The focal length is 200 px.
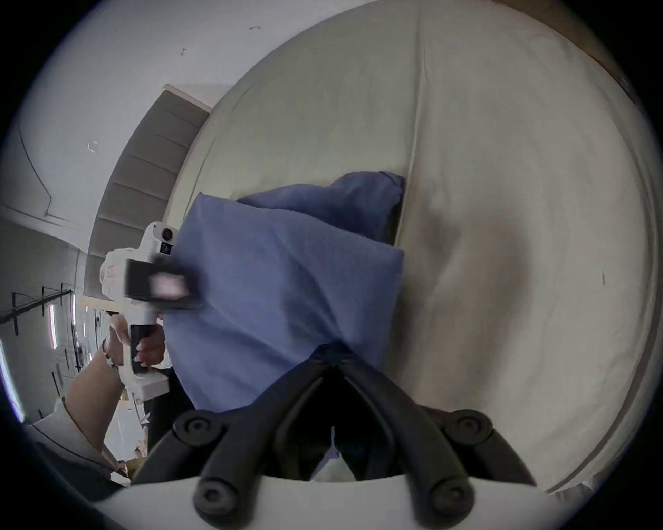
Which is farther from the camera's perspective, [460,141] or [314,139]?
[314,139]

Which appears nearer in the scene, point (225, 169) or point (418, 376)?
point (418, 376)

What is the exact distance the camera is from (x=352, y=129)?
13.3 cm

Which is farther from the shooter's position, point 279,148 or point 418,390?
point 279,148

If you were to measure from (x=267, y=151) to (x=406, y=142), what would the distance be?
162 millimetres

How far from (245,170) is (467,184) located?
24.0cm

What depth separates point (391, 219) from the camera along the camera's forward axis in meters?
0.11

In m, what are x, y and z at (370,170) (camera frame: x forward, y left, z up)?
(0.118, -0.026, 0.062)

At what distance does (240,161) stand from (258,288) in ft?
0.69

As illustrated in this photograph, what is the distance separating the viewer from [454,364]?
0.250 feet

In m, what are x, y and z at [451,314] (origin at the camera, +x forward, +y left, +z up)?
(0.082, -0.058, -0.024)

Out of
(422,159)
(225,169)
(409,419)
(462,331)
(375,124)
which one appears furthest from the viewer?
(225,169)

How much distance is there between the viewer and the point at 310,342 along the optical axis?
11.0 centimetres

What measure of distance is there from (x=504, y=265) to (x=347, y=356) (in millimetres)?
89

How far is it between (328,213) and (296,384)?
0.10m

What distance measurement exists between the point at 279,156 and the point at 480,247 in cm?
19.3

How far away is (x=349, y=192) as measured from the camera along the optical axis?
0.391 feet

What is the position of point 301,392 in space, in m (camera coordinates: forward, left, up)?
(0.065, 0.012, -0.049)

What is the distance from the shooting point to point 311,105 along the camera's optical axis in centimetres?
17.2

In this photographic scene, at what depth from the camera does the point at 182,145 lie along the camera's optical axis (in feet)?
2.28

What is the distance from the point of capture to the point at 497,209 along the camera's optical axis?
0.07 metres

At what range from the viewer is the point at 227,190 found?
0.23m

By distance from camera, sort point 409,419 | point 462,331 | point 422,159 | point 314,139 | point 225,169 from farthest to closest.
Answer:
point 225,169
point 314,139
point 422,159
point 462,331
point 409,419
